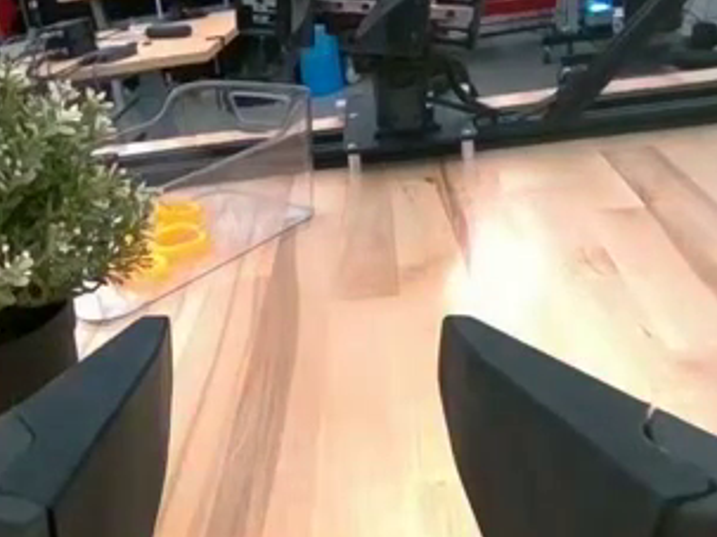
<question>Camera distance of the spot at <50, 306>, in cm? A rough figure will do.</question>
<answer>It's 38 cm away.</answer>
